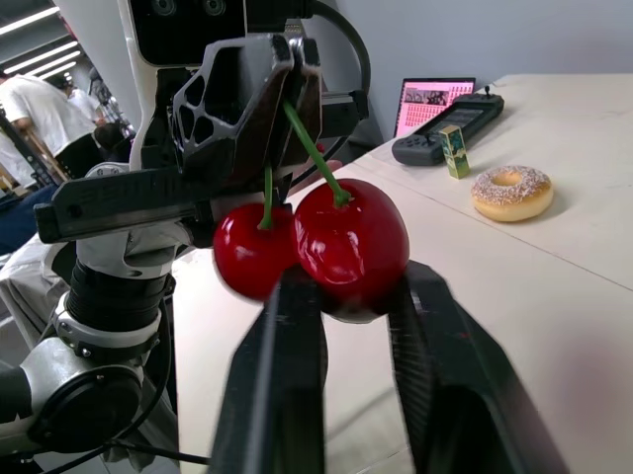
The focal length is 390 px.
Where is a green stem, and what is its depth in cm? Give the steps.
Pixel: (341, 197)
Edges: (289, 103), (345, 204)
Size in pixels = √((345 − 289)² + (204 − 103)²) = 115 px
Physical size ≈ 2.3 cm
Distance from the camera = focal length × physical size / size in pixels = 390 × 2.3 / 115 = 7.8 cm
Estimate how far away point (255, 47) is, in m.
0.07
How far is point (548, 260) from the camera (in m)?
0.35
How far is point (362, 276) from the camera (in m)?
0.08
